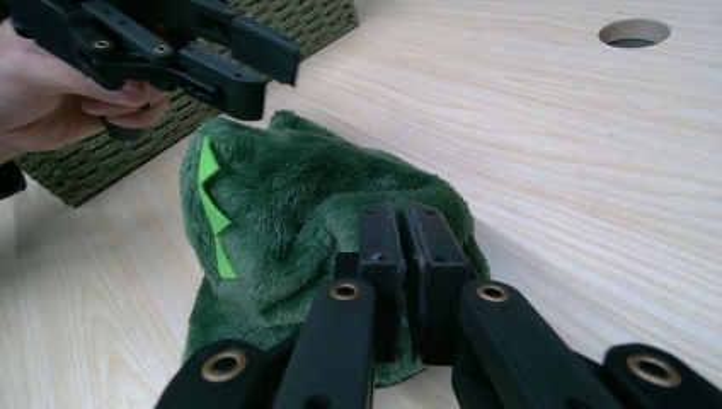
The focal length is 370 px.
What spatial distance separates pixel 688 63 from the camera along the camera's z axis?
0.268 m

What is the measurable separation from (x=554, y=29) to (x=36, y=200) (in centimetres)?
55.3

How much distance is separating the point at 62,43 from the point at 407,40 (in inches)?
12.78

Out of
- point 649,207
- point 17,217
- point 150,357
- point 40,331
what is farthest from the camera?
point 17,217

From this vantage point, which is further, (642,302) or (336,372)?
(642,302)

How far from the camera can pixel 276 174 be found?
0.104 meters

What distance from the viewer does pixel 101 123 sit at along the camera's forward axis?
0.823ft

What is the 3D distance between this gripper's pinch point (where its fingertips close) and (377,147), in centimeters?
19.1

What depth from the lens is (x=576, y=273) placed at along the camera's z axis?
0.190m

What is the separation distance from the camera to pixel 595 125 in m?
0.252

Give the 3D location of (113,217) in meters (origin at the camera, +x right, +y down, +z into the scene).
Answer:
(-0.223, 0.012, 0.332)

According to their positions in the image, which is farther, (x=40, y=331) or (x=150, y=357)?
(x=40, y=331)

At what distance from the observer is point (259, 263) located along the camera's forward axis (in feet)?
0.327

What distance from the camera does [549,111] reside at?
0.273m

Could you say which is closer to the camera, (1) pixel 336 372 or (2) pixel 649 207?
(1) pixel 336 372

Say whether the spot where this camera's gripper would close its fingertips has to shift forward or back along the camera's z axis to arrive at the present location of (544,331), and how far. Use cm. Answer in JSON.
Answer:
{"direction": "back", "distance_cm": 5.5}

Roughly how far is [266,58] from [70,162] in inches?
9.99

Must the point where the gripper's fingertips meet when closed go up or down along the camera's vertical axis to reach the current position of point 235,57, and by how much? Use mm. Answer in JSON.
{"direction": "up", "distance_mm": 90}

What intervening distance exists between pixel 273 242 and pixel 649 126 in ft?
0.857

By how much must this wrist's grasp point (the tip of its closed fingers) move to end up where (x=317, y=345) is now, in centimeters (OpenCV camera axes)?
(-1.5, 1.4, -5.8)

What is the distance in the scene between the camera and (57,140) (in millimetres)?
239

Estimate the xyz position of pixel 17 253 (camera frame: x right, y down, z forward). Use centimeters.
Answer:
(-31.4, 4.5, 33.7)

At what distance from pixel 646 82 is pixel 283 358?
1.058 ft

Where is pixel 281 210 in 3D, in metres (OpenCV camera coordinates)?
(-0.021, 0.002, 0.101)

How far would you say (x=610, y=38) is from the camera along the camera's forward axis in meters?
0.325

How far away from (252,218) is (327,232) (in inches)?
0.82

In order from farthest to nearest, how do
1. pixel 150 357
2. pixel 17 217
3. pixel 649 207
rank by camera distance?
pixel 17 217
pixel 150 357
pixel 649 207
